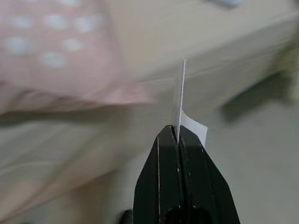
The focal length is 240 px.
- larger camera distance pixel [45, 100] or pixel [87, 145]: Pixel [87, 145]
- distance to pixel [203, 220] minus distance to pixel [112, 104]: -19.1 cm
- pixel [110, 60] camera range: 23.7 cm
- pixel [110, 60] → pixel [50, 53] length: 5.5 cm
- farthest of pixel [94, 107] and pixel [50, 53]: Pixel [94, 107]
